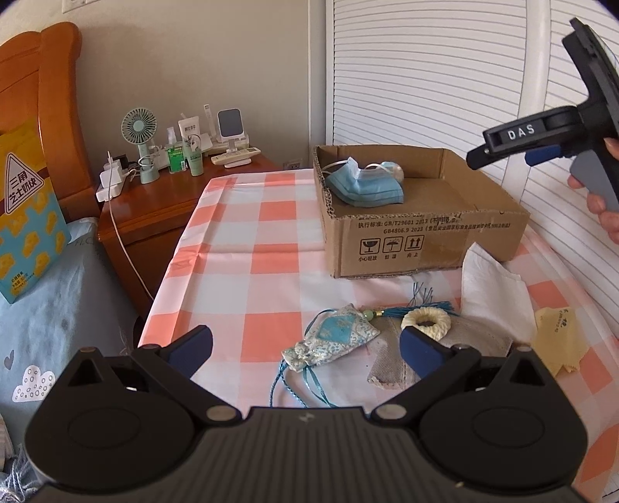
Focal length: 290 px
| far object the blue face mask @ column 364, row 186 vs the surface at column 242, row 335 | The blue face mask @ column 364, row 186 |
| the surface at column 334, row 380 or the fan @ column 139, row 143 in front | The surface at column 334, row 380 |
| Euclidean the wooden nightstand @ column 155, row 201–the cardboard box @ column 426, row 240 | 59.0 centimeters |
